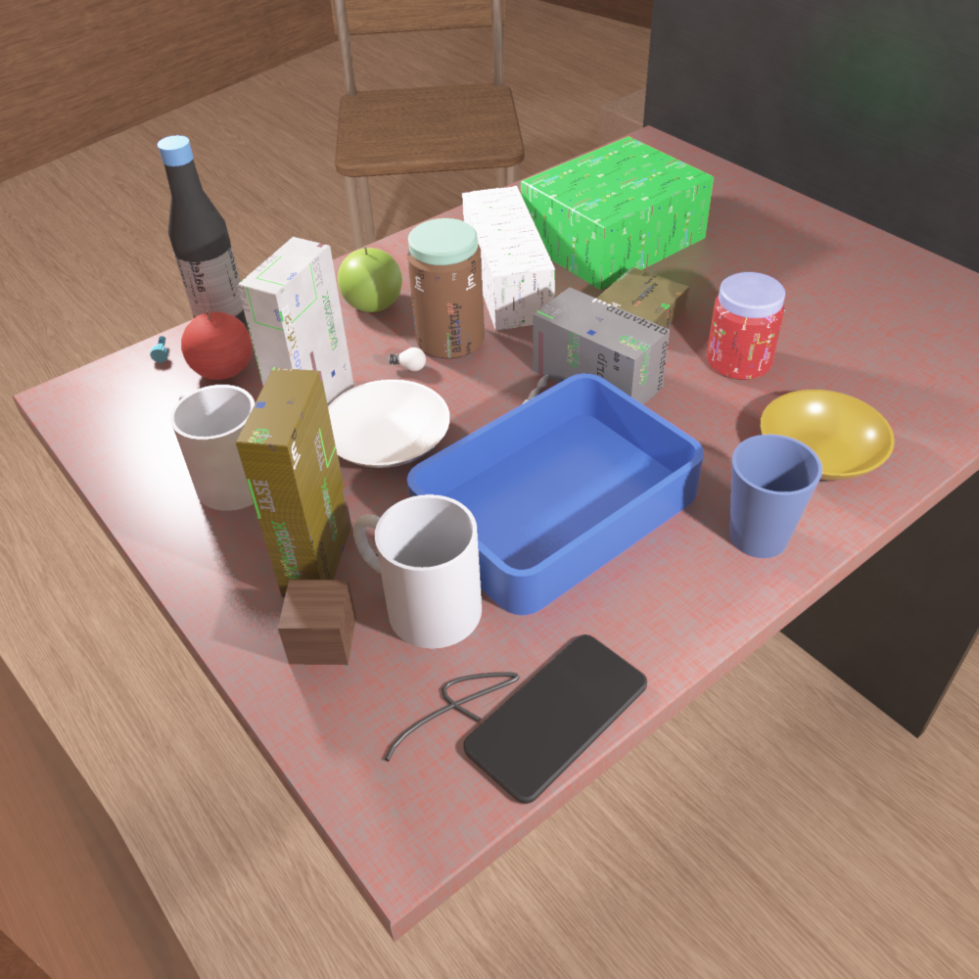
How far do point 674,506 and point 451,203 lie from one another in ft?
7.549

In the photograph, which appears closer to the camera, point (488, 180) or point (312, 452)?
point (312, 452)

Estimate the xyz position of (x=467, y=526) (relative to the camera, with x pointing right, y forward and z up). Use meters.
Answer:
(-0.018, 0.764, -0.029)

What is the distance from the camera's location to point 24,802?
2.096 ft

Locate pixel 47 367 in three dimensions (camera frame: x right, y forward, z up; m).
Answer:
(-1.128, 2.437, 0.311)

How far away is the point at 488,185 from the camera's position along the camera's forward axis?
3.036 metres

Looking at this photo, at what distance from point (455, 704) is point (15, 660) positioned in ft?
4.513

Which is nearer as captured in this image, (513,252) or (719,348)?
(719,348)

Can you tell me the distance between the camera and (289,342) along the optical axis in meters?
0.876

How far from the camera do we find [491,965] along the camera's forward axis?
1.388 metres

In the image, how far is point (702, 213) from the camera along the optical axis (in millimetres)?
1183

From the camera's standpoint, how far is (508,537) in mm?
862

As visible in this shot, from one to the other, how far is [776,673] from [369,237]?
1.693 metres

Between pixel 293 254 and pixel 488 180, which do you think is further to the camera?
pixel 488 180

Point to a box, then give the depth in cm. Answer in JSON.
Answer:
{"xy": [298, 315], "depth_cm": 87.7}

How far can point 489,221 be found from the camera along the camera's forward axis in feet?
3.679

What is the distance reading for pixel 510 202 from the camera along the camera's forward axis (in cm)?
115.2

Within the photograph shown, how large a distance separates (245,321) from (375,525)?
1.379 feet
